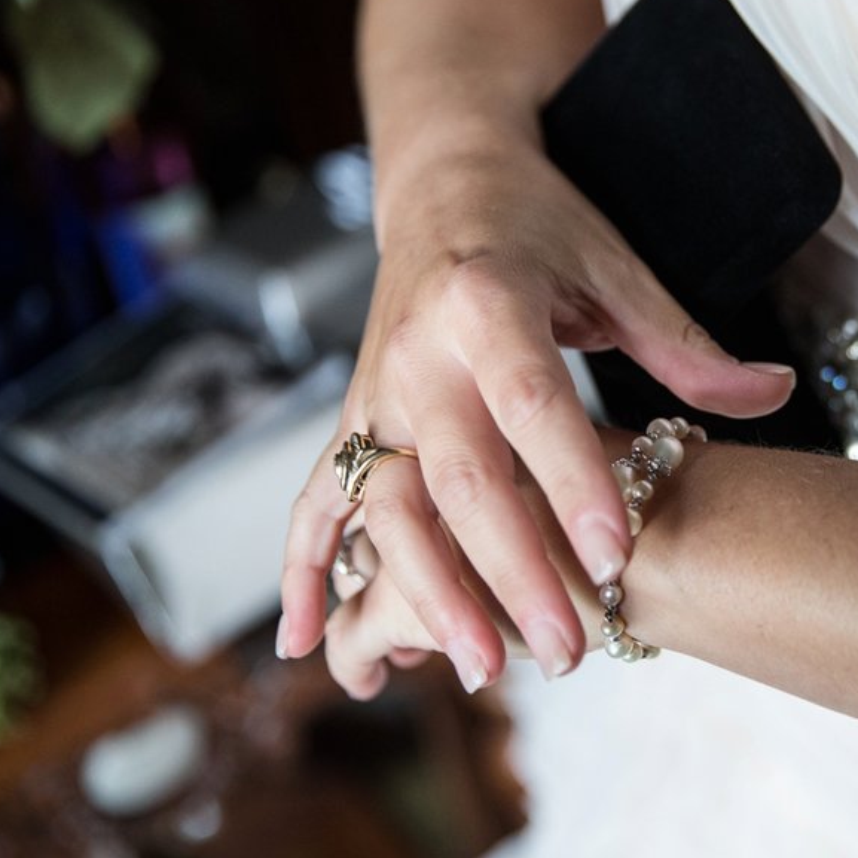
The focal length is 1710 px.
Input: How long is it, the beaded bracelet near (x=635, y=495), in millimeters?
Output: 60 mm
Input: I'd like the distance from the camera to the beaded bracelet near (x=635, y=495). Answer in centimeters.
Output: 42.1 cm
